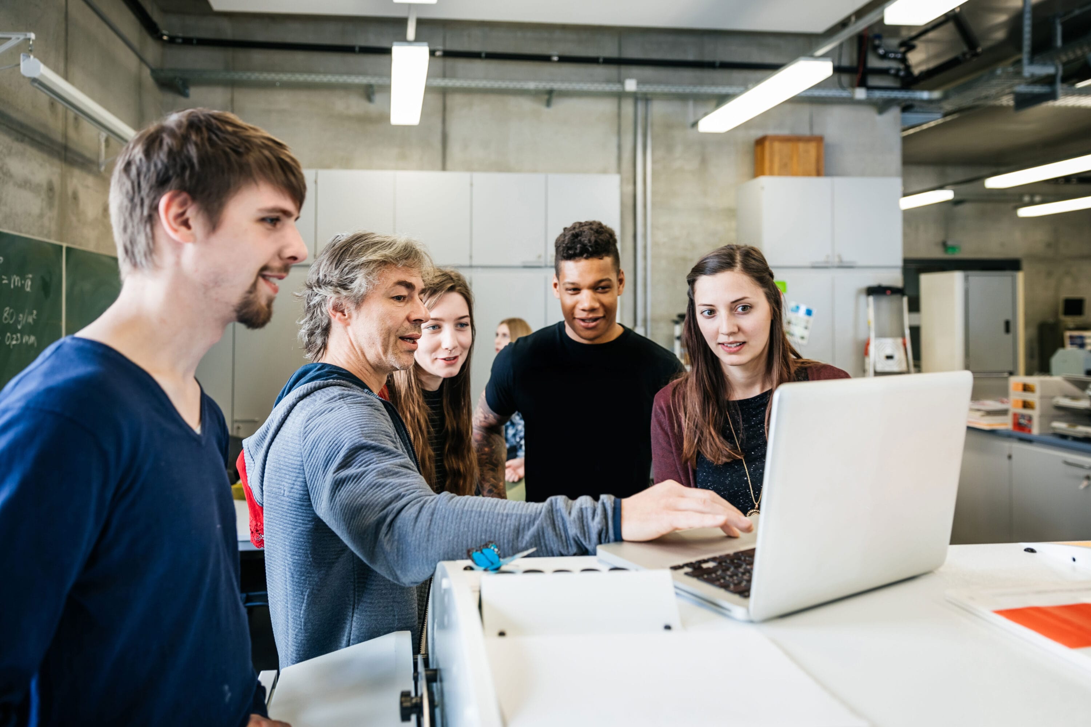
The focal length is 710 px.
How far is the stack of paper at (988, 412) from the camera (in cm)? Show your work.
Opposite edges: (967, 414), (1009, 414)
True size: about 26.7 cm
Apparent size = 1009 - 967 = 42 px
Depth = focal length * true size / apparent size = 710 * 26.7 / 42 = 451.4 cm
